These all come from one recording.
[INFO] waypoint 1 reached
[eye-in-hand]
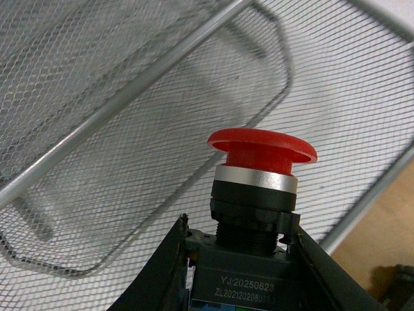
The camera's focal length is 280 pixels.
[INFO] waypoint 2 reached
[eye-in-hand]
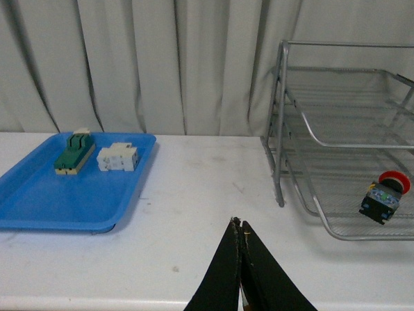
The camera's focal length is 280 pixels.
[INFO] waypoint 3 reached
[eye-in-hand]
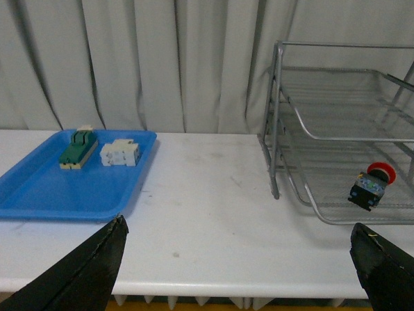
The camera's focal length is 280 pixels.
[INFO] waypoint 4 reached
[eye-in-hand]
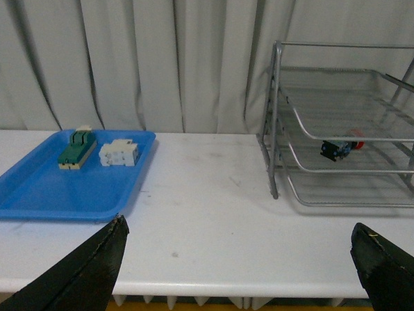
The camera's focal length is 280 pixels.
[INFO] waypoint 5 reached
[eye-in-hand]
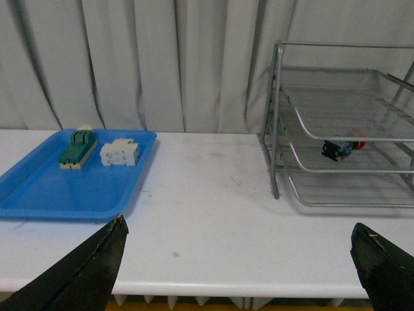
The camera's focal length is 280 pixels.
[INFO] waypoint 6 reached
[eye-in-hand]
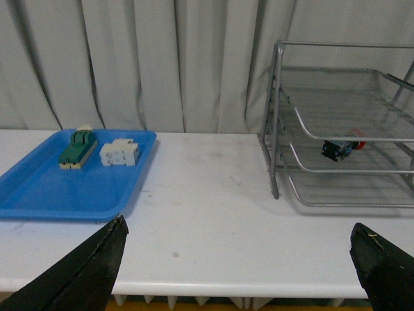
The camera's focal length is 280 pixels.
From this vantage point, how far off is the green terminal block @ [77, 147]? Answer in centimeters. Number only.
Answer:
64.0
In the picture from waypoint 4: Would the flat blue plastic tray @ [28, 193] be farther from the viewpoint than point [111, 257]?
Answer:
Yes.
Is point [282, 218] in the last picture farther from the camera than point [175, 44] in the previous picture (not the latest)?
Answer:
No.
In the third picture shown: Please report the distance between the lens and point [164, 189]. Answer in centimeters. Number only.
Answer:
55.9
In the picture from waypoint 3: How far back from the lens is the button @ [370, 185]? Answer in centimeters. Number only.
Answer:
37.1
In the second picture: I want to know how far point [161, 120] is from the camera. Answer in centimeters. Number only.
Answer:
72.4
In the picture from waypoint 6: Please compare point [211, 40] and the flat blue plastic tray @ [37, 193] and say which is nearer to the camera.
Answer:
flat blue plastic tray @ [37, 193]
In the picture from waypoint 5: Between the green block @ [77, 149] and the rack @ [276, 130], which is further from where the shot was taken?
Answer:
green block
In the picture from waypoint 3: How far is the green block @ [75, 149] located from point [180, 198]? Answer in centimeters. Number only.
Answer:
28.6
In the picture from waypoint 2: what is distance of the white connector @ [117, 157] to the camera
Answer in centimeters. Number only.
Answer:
59.0
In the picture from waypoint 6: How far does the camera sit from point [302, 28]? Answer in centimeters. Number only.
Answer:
61.8
